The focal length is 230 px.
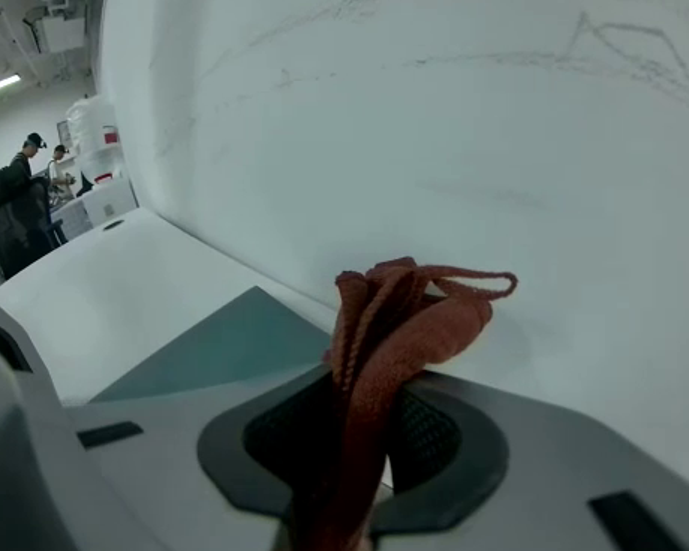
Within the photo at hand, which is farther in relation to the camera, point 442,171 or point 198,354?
point 198,354

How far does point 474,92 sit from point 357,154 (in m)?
0.065

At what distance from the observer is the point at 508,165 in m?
0.070

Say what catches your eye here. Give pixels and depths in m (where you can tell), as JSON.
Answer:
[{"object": "cloth", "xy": [396, 319]}, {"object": "notebook", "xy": [217, 349], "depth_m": 0.153}]

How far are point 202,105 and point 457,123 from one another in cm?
25.0

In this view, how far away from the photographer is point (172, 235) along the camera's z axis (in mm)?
363

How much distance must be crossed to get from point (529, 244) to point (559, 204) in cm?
2.2

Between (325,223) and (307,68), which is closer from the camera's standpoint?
(307,68)

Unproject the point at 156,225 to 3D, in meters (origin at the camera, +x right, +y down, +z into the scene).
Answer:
(-0.421, -0.102, 0.424)

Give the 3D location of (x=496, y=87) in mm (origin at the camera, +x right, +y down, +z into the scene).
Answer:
(56, -70, 57)

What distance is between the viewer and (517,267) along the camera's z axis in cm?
8.8

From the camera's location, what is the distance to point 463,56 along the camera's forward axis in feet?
0.187

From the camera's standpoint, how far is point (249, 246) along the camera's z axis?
0.241 meters

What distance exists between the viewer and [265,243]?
0.215 meters

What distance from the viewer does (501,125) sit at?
64 millimetres

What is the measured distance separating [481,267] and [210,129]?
0.881 feet

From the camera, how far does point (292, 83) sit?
0.109 m

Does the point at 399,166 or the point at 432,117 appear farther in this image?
the point at 399,166
